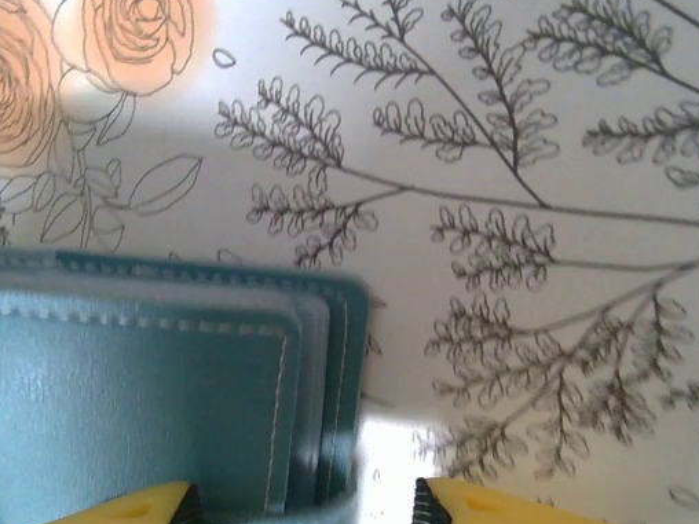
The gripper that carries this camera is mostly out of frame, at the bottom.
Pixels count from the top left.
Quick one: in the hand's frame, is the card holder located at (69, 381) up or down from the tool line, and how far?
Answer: up: 23 mm
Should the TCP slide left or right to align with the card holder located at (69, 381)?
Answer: left
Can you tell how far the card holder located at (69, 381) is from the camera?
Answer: about 87 mm
